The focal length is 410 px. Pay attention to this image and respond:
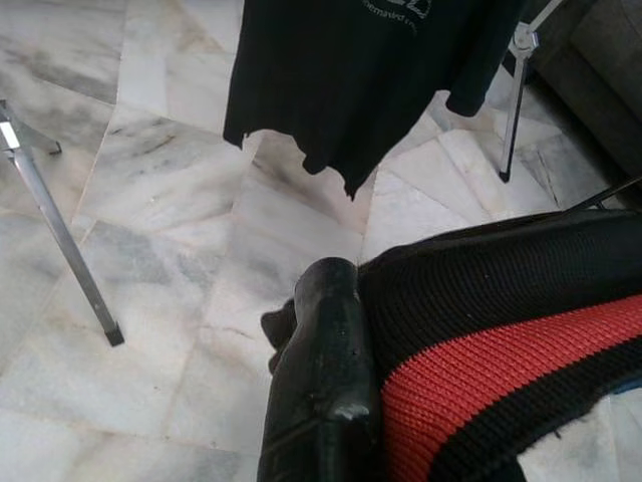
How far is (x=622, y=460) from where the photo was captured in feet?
2.924

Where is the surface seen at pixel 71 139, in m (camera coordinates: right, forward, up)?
(-0.567, 0.907, 0.233)

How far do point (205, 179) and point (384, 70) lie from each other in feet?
1.653

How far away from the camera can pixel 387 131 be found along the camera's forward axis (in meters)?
0.722

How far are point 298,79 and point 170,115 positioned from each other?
0.451m

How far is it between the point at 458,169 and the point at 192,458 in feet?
3.312

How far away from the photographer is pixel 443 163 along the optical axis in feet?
3.993

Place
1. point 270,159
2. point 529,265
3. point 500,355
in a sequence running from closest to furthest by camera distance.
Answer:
point 500,355
point 529,265
point 270,159

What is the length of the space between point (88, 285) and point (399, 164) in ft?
2.726

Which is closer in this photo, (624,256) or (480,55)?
(624,256)

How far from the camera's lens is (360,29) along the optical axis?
590 millimetres

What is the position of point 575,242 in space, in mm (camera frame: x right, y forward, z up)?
(60, 97, 0)

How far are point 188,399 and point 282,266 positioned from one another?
1.053ft

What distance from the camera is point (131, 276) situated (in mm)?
810

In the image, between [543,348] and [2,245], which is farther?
[2,245]

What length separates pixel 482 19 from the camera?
530 mm

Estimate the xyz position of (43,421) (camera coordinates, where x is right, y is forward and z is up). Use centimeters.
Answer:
(-46.4, 67.1, -29.3)

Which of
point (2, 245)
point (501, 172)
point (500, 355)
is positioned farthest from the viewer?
point (501, 172)

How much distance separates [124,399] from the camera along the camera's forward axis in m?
0.714

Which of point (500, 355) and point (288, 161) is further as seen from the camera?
point (288, 161)

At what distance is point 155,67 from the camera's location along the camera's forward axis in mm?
1063

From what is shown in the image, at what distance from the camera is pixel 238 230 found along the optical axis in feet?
2.994

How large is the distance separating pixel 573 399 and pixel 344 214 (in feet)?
3.122
